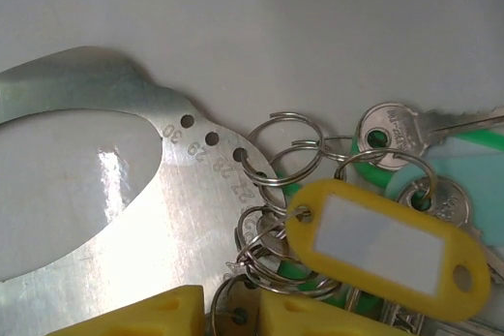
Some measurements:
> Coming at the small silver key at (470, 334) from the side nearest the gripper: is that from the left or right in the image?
left
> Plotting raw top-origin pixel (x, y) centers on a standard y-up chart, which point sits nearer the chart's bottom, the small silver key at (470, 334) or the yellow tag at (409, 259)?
the yellow tag
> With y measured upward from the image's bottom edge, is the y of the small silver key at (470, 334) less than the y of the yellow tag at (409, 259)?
yes
